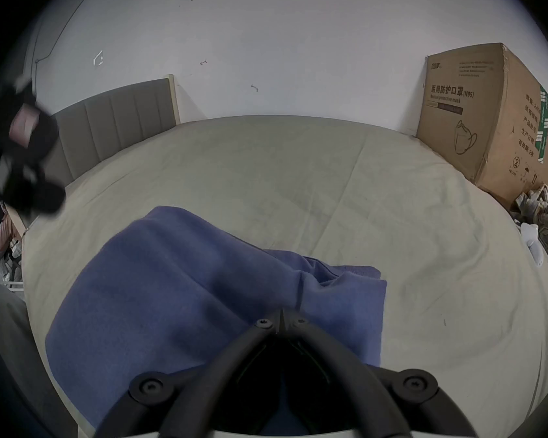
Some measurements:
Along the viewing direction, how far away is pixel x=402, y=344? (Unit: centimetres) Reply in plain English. The distance between the lens and pixel x=402, y=344 is 9.0 cm.
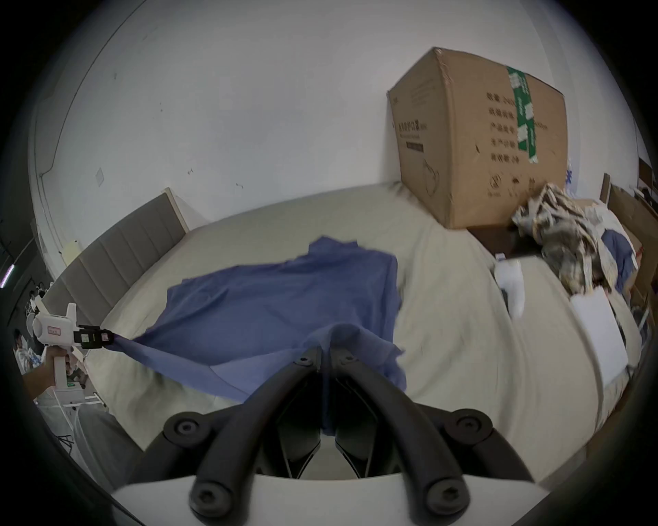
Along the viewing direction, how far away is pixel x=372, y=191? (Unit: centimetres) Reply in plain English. The distance between the lens and pixel x=372, y=191 is 86.2 cm.
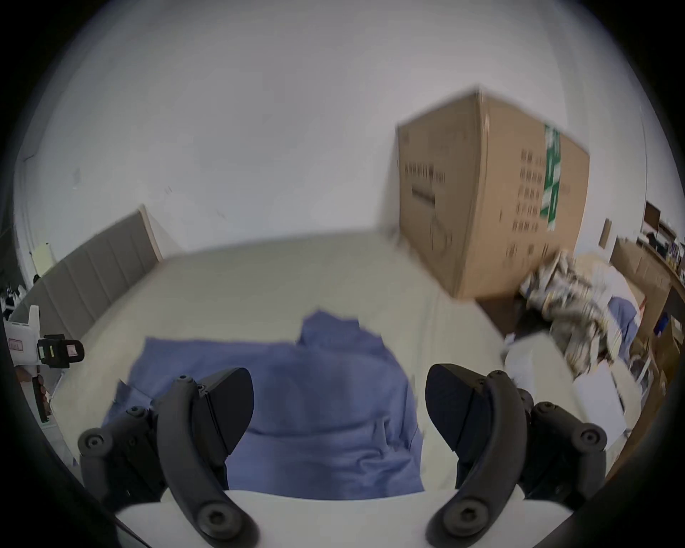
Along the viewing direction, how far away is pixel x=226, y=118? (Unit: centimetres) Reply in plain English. The distance between the lens and pixel x=226, y=118 is 67.3 cm.
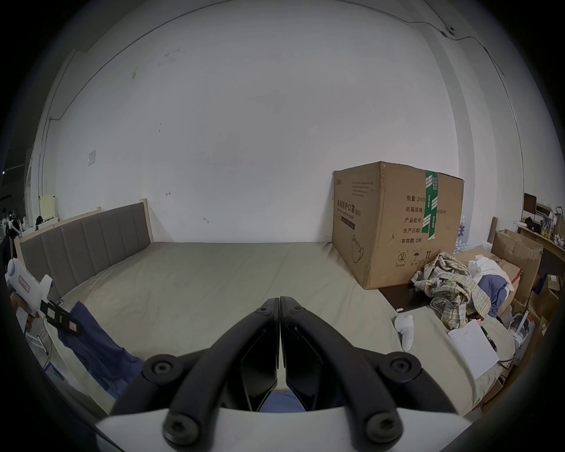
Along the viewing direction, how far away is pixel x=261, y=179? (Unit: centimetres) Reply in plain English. The distance between the lens and pixel x=261, y=179 is 109.3 cm.
